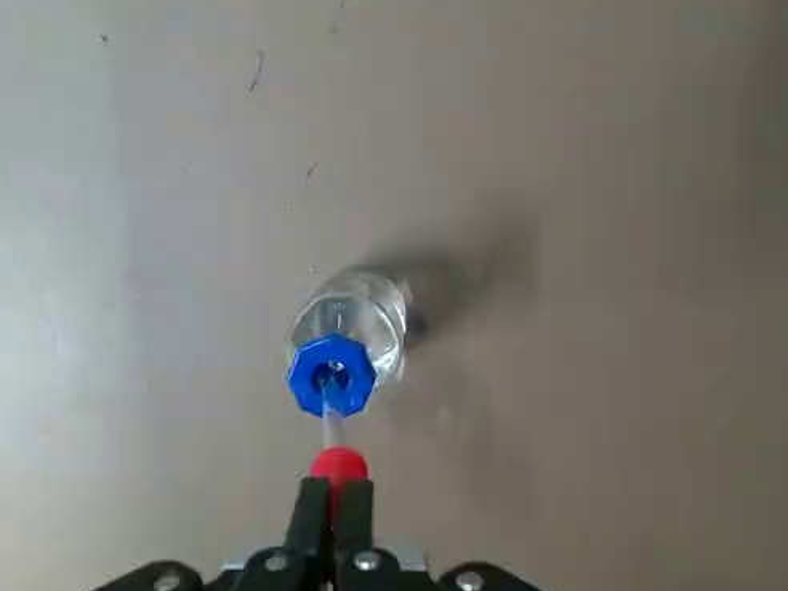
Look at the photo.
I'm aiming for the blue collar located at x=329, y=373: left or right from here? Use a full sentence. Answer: To grasp the blue collar located at x=329, y=373, the jaws have to slide left.
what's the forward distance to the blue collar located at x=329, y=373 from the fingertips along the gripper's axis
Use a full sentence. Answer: Along the gripper's pointing direction, the blue collar located at x=329, y=373 lies ahead of the fingertips by 10.8 centimetres.
